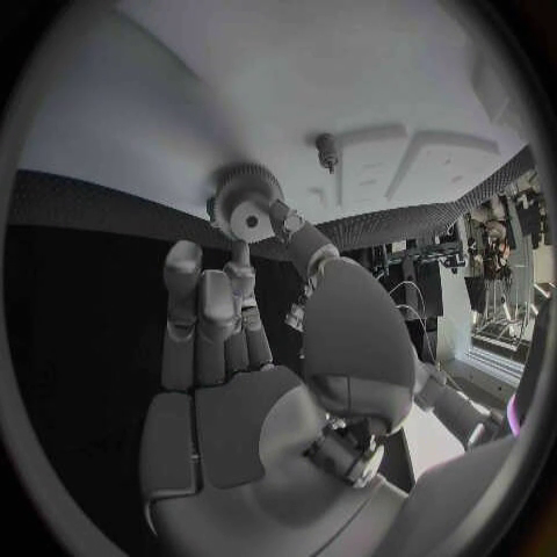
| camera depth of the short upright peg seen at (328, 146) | 8.1 cm |
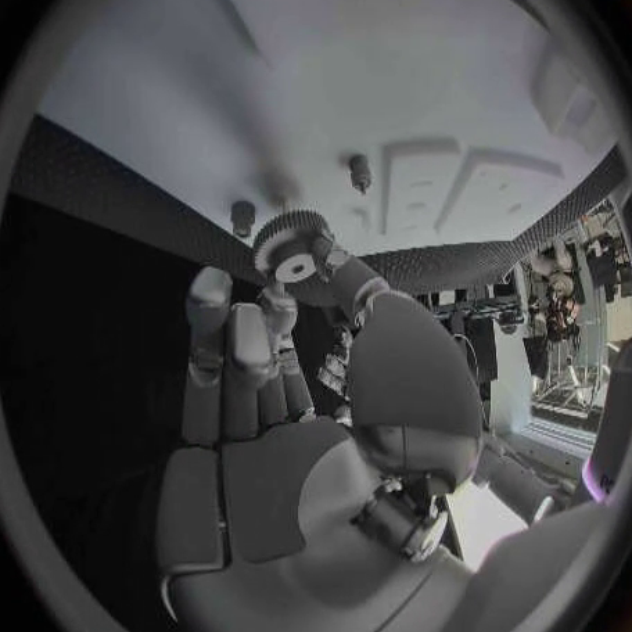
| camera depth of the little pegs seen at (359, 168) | 10.3 cm |
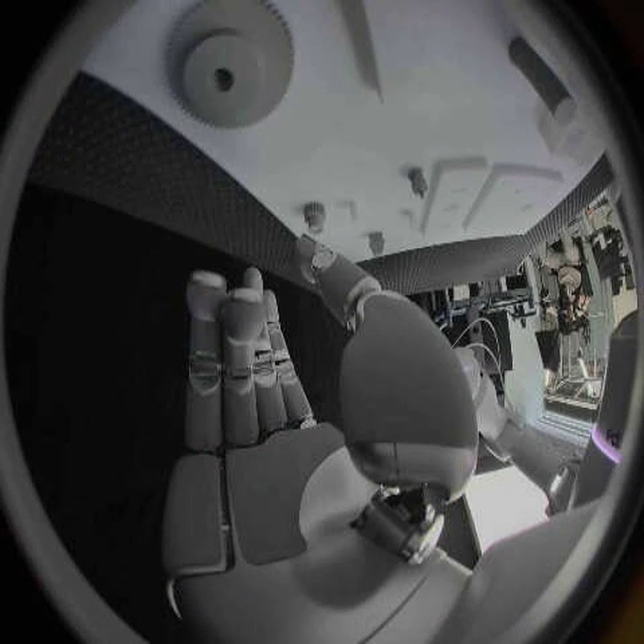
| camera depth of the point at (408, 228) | 20.8 cm |
